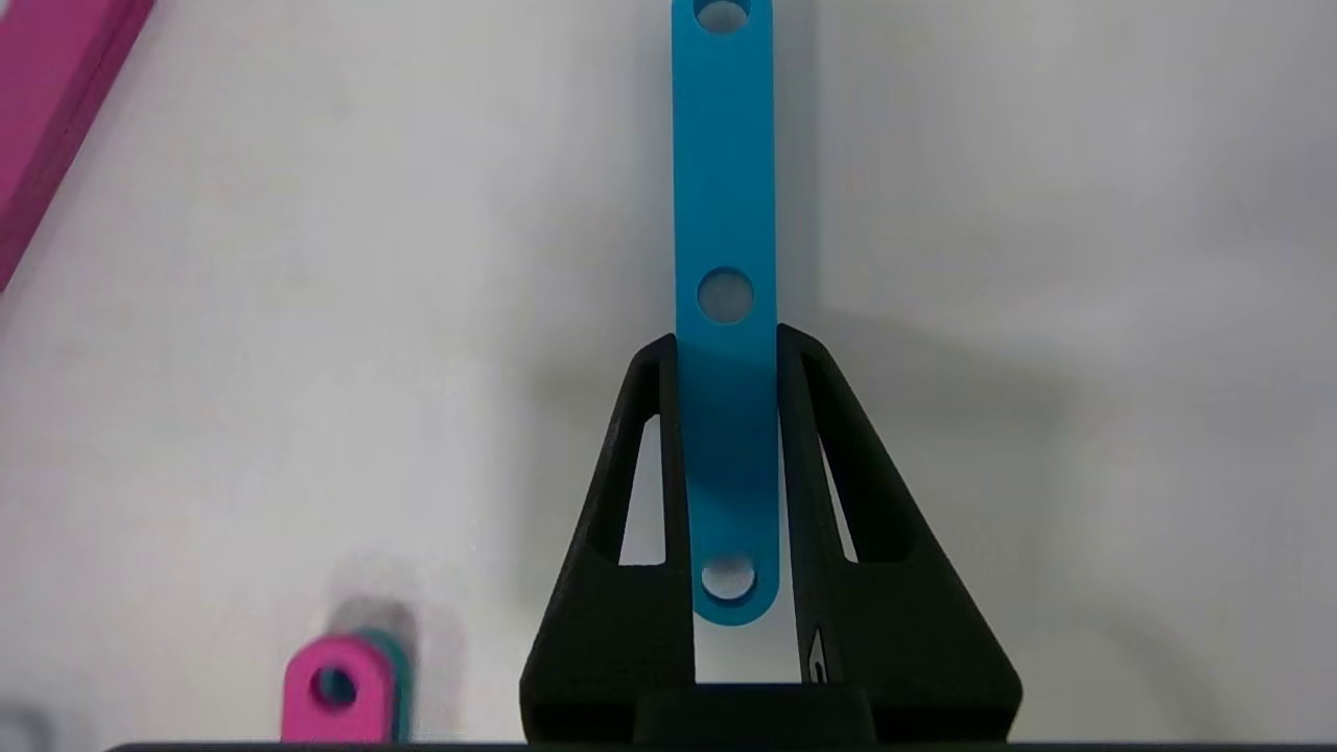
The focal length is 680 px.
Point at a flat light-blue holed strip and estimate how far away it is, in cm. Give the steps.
Location: (726, 210)
Opposite edges: (675, 313), (776, 312)
Size in pixels = sqrt((776 - 675)**2 + (313 - 312)**2) = 101 px
Real size ~ 1.8 cm
Distance = focal length * real size / size in pixels = 680 * 1.8 / 101 = 12.1 cm
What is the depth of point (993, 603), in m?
0.131
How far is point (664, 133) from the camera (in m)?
0.132
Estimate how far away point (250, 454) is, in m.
0.137
